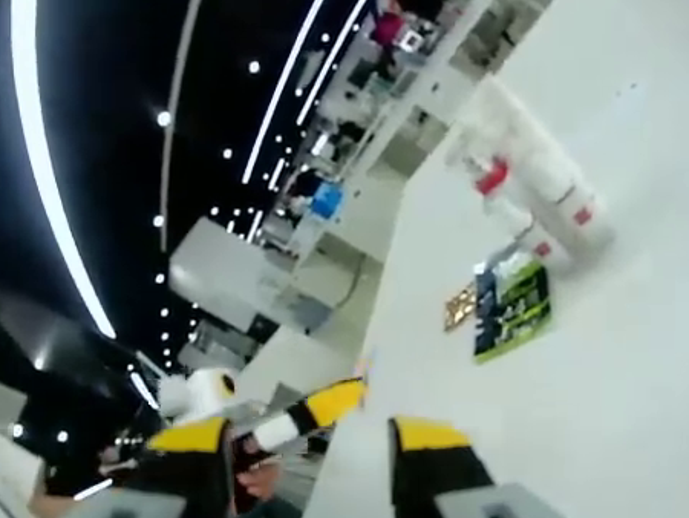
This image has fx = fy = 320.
the point at x=326, y=59 distance to camera	16.2 feet
front-most of the point at x=193, y=259, the point at x=92, y=160	The point at x=92, y=160
the point at x=533, y=141 depth value	0.7 feet
